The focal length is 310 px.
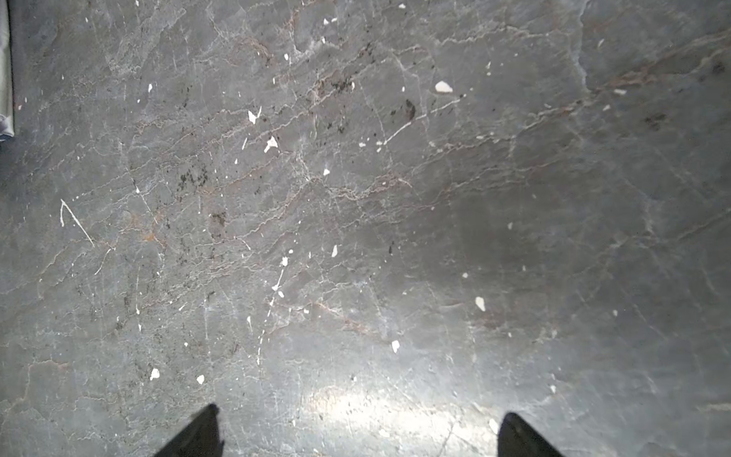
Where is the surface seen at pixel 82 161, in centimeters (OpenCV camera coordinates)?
(-26.1, -5.7, 28.8)

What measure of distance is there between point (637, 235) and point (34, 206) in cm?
49.5

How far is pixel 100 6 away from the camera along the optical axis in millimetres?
283

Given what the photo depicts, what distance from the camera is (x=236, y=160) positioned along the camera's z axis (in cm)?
21.7

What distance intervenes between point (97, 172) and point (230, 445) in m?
0.248

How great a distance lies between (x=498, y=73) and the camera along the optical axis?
0.156 metres

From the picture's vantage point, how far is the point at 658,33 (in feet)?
0.437

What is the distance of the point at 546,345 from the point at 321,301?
12.0 centimetres

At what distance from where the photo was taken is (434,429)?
0.159 metres

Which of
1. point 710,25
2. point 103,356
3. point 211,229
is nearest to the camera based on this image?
point 710,25

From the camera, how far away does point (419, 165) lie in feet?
0.554

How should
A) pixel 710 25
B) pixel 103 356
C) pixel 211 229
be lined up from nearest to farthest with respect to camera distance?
pixel 710 25 < pixel 211 229 < pixel 103 356

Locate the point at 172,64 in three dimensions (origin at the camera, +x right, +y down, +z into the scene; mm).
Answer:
(-148, -117, 245)

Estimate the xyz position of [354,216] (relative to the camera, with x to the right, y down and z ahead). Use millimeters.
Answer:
(-7, -6, 181)

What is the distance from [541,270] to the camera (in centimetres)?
14.5

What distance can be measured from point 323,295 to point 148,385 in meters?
0.181

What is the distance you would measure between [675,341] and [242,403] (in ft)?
0.778

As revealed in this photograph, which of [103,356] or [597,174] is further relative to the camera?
[103,356]

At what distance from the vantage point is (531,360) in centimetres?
14.4

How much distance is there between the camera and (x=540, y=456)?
2.75 inches

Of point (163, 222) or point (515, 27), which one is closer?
point (515, 27)

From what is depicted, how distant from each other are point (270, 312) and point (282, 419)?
0.065m

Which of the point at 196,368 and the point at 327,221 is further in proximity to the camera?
the point at 196,368
